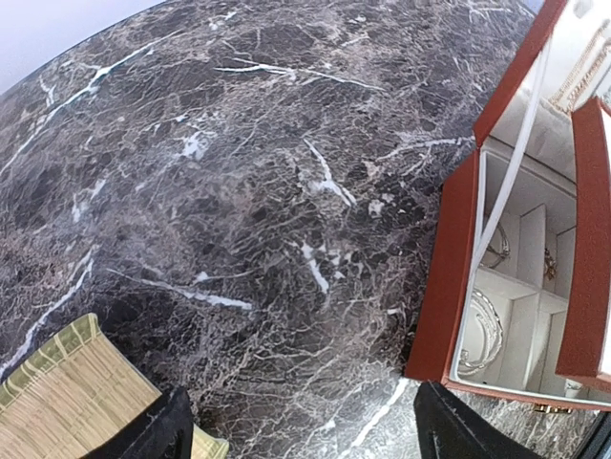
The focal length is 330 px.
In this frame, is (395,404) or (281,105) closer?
(395,404)

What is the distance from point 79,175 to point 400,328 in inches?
11.68

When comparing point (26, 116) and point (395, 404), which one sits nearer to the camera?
point (395, 404)

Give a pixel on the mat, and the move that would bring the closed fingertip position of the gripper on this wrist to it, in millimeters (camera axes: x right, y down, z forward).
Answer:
(67,402), offset (-165, 67, 77)

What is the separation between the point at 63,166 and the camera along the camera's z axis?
0.809 ft

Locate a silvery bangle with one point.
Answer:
[486,328]

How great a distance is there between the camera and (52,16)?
26.2 centimetres

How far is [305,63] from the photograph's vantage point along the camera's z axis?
304 mm

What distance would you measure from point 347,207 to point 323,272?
0.056 meters

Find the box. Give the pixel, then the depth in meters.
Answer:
(447, 277), 0.206 meters

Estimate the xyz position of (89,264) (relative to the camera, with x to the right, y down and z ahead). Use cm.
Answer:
(-16.4, 2.6, 22.2)

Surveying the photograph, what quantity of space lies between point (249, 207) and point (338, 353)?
126mm

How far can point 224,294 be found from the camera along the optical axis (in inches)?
8.88

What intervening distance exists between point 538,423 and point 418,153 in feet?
0.910

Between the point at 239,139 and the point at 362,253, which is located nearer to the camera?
the point at 362,253

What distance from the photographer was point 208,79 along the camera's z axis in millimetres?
288

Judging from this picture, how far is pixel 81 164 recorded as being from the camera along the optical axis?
24.9 centimetres

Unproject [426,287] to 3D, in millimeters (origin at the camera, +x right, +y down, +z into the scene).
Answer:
(98, 43, 235)

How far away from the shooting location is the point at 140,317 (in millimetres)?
214

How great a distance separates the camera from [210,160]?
25.9 cm
